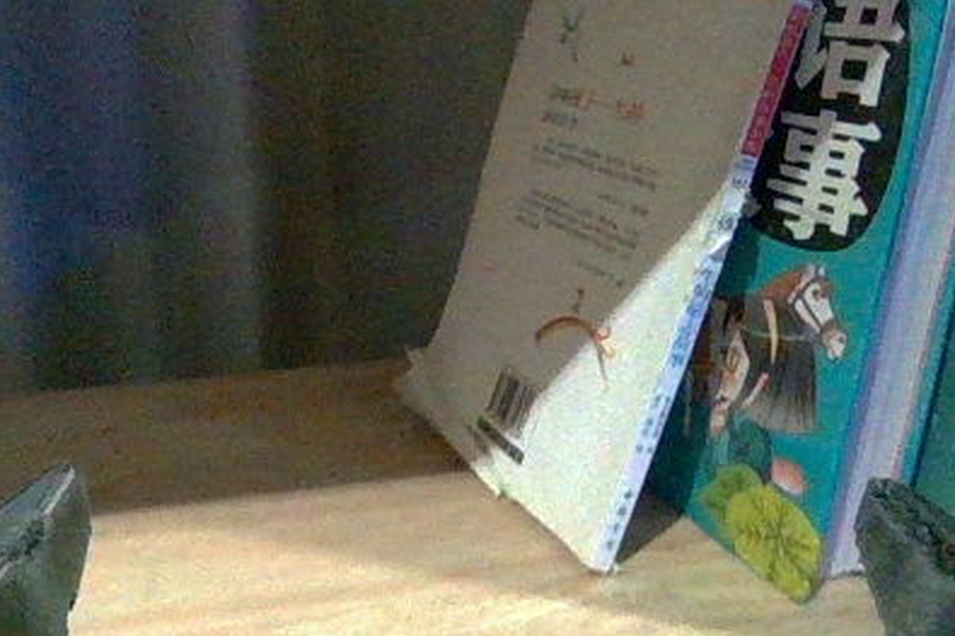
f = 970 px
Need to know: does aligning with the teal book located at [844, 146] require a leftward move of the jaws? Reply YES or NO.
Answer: NO
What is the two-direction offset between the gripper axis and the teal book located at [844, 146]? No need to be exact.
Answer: Right by 12 cm; down by 3 cm
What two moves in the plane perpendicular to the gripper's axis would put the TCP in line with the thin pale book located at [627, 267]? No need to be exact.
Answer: Right by 7 cm; down by 8 cm
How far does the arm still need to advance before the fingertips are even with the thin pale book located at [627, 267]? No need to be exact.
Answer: Approx. 21 cm
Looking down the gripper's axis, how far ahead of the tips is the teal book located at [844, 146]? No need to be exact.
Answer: Approx. 18 cm
